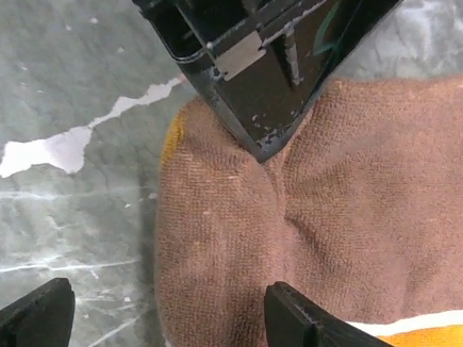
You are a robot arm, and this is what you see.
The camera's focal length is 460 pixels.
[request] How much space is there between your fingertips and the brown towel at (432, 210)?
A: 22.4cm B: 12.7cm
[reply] B: 12.7cm
